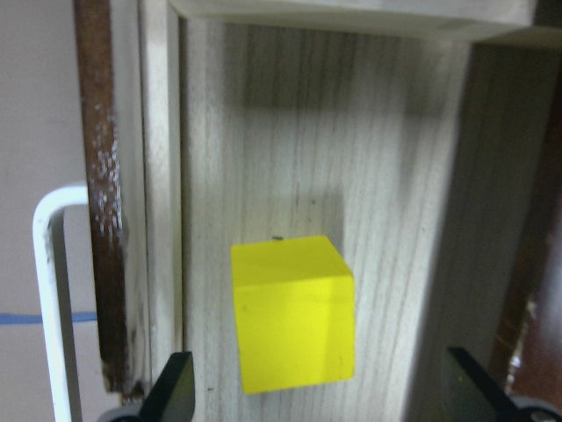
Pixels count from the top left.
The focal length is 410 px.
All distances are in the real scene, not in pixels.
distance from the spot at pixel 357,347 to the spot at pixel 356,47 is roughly 6.0 inches
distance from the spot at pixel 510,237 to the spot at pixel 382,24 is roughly 4.7 inches
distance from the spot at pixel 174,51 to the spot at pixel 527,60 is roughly 6.0 inches
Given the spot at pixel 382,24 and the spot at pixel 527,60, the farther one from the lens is the spot at pixel 527,60.
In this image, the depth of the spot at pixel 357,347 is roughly 8.7 inches.
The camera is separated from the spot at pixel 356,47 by 6.8 inches.
